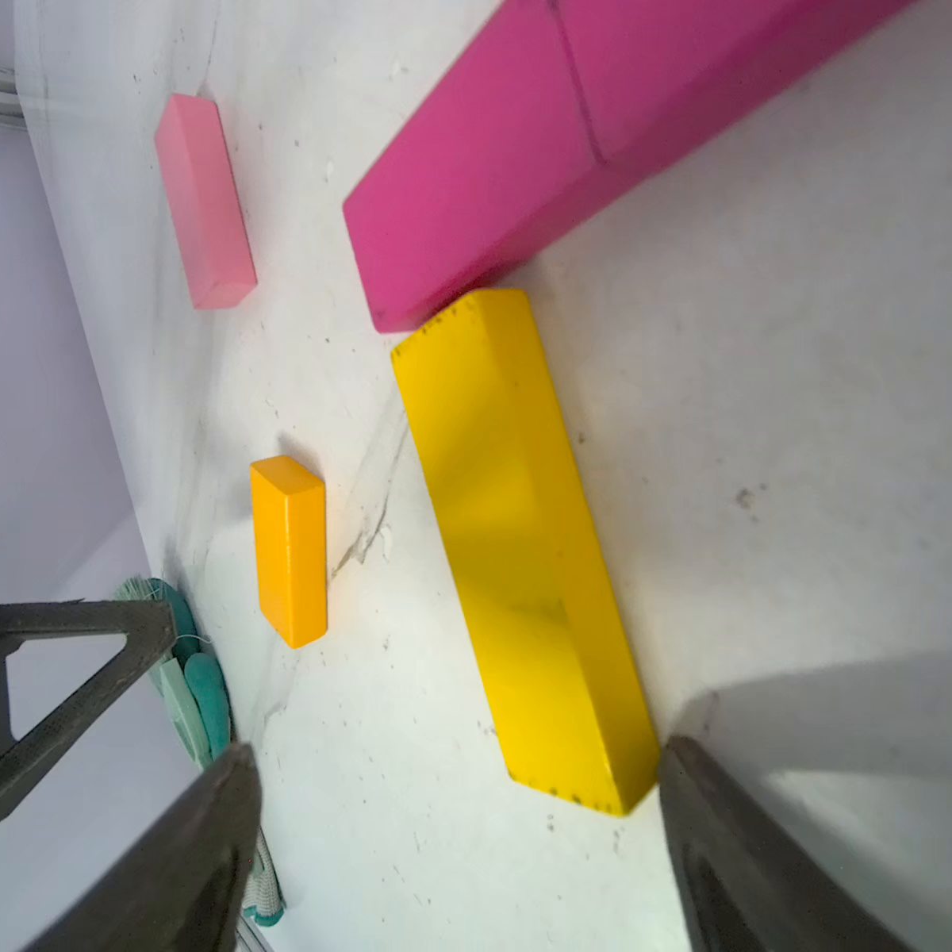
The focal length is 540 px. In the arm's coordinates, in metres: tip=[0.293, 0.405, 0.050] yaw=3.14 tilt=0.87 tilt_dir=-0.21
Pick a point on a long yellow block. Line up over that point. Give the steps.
Long yellow block: pixel (526, 544)
Going straight down, the gripper lands at: (532, 715)
Gap right in the picture ≈ -0.003 m
Gap up in the picture ≈ 0.034 m
Picture right, in the arm's axes = (cos(yaw), sin(yaw)) = (cos(3.14), sin(3.14)) = (-1.000, 0.002)
Picture up, in the arm's axes = (-sin(yaw), cos(yaw)) = (-0.002, -1.000)
Move = gap right · picture right + gap up · picture up = -0.003 · (-1.000, 0.002) + 0.034 · (-0.002, -1.000) = (0.003, -0.034) m
Target = tip + move = (0.293, 0.405) + (0.003, -0.034) = (0.296, 0.371) m
Distance to move = √(0.003² + (-0.034)²) = 0.034 m
Lined up already (within 0.02 m)? 0.034 ≥ 0.02, so no
